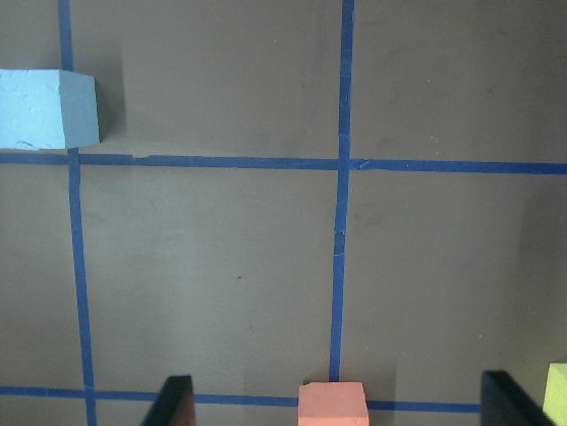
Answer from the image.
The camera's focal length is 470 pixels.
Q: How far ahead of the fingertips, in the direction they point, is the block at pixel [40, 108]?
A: Approx. 8.4 inches
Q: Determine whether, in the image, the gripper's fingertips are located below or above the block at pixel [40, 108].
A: Below
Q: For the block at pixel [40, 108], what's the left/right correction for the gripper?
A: Left by 8.4 inches
